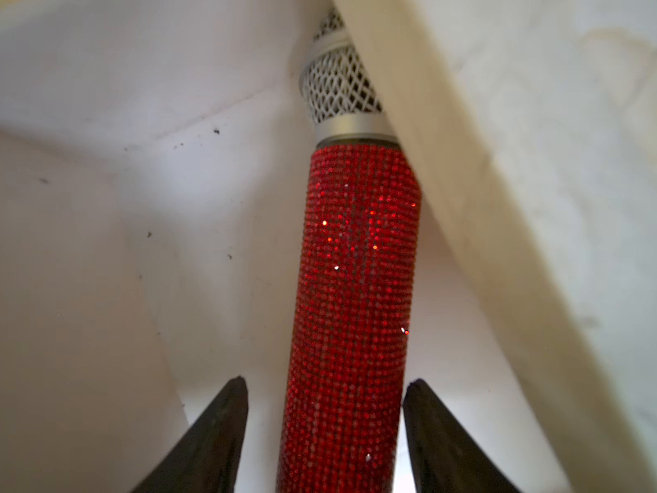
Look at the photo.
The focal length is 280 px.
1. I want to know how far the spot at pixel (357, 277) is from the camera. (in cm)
8.1
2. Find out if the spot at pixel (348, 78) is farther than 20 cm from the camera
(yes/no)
no
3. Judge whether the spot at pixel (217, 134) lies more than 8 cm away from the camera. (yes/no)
yes
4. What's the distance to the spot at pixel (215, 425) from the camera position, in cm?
7.3
